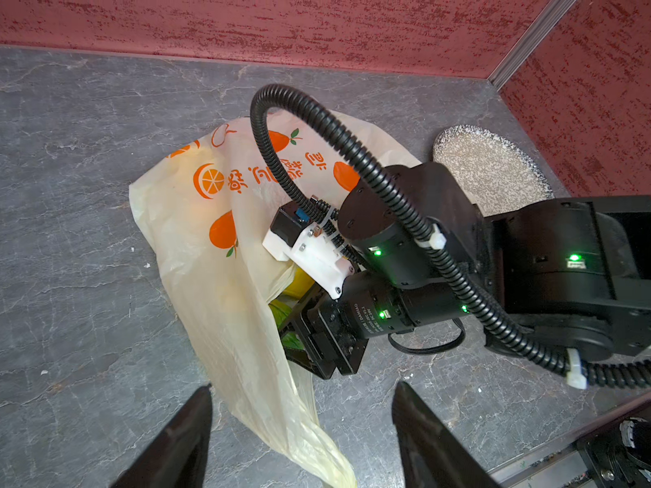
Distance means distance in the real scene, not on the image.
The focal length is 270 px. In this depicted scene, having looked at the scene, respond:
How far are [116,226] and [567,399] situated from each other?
672 millimetres

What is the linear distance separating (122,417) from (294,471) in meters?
0.185

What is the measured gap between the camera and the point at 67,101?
38.9 centimetres

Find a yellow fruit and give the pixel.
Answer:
(300, 278)

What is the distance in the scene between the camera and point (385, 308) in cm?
21.8

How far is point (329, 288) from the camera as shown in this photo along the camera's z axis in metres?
0.246

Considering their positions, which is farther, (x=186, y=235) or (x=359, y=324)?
(x=186, y=235)

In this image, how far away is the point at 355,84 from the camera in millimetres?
616

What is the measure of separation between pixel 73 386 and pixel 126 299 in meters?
0.090

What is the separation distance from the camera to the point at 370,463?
0.314 m

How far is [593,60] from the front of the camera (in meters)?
0.660

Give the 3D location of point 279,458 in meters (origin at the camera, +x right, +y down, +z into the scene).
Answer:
(-0.050, 0.214, 0.289)

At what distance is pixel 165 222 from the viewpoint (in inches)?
10.58

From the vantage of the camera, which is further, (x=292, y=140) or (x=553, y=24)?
(x=553, y=24)

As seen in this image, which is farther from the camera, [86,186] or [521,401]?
[521,401]

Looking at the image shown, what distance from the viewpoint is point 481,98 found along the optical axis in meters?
0.741

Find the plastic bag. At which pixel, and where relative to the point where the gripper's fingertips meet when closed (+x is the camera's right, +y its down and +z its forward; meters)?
(210, 253), offset (-0.103, -0.041, 0.160)

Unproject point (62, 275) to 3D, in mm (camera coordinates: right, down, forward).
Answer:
(-309, 35, 294)

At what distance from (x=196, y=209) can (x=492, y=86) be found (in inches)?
33.92
